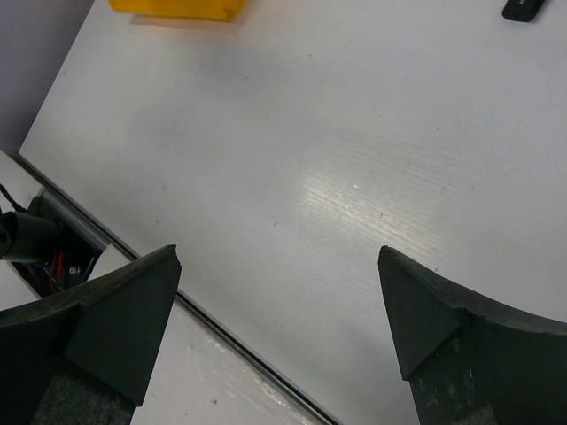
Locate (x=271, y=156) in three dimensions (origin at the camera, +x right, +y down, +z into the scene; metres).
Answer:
(-0.020, -0.054, 0.349)

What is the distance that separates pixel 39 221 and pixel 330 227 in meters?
0.392

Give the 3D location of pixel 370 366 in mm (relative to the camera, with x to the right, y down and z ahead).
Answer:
(60, 118, 262)

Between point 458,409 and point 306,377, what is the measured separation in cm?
22.4

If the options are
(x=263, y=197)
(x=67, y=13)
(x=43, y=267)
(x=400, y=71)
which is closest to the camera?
(x=400, y=71)

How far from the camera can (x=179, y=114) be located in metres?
0.430

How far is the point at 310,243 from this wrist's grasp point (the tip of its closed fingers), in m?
0.160

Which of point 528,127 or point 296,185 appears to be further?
point 296,185

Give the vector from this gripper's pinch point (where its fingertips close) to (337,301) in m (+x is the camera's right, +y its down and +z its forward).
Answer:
(0.044, 0.056, 0.135)

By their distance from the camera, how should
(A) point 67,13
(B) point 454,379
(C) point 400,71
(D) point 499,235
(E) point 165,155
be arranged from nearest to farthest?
(B) point 454,379 → (D) point 499,235 → (C) point 400,71 → (E) point 165,155 → (A) point 67,13

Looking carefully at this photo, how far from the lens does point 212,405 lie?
311 millimetres

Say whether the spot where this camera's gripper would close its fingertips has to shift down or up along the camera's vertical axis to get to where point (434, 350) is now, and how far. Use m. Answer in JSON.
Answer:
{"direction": "down", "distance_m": 0.018}

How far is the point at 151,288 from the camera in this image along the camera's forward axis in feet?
0.393

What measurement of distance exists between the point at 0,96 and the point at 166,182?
1.428 feet

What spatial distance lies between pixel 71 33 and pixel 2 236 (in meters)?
0.441

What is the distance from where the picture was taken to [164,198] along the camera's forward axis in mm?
409

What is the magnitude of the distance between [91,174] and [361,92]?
394mm

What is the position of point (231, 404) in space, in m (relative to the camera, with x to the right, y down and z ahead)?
(-0.053, 0.171, 0.304)

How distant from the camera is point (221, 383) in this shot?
31.3 centimetres

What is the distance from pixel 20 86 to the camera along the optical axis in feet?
2.014

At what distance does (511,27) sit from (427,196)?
149mm

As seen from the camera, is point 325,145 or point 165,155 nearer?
point 325,145

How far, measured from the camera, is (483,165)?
25.6 cm

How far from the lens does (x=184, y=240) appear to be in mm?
379

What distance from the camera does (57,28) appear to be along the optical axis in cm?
62.1

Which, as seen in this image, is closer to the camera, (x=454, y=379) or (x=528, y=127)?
(x=454, y=379)

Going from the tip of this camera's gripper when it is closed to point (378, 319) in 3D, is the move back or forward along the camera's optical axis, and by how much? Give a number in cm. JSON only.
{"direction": "forward", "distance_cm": 11.7}
